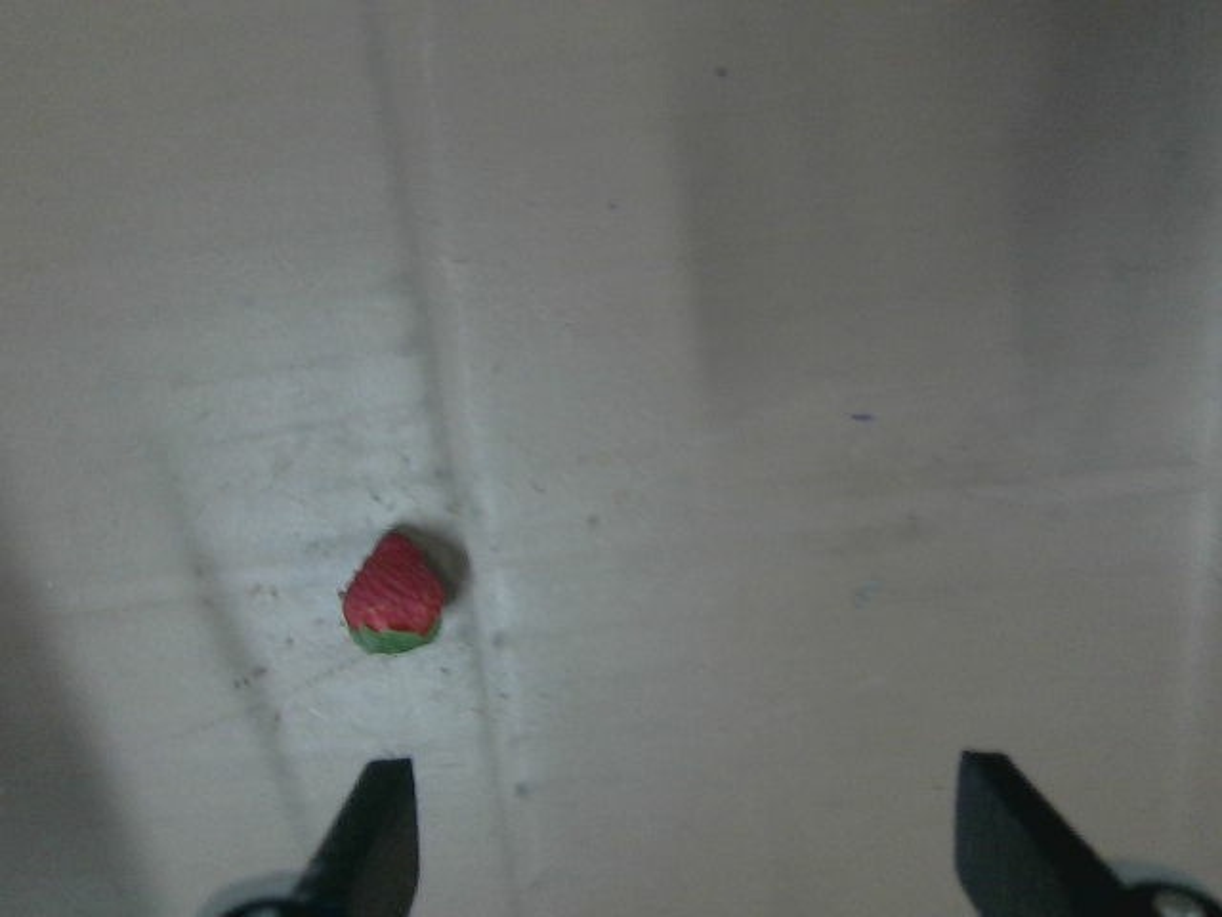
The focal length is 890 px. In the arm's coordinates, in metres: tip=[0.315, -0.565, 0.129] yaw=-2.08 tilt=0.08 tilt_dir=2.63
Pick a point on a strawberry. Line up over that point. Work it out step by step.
Strawberry: at (396, 597)
Going straight down, the gripper lands at: (654, 558)
Error right in the picture ≈ -0.082 m
Error up in the picture ≈ -0.006 m
Picture right, in the arm's axes = (cos(yaw), sin(yaw)) = (cos(-2.08), sin(-2.08)) = (-0.487, -0.873)
Picture up, in the arm's axes = (-sin(yaw), cos(yaw)) = (0.873, -0.487)
Move = error right × picture right + error up × picture up = -0.082 × (-0.487, -0.873) + (-0.006) × (0.873, -0.487) = (0.035, 0.075) m
Goal = tip + move = (0.315, -0.565) + (0.035, 0.075) = (0.350, -0.490) m
Length of the move = √(0.035² + 0.075²) = 0.083 m
Lined up before the move (within 0.02 m)? 0.083 ≥ 0.02, so no
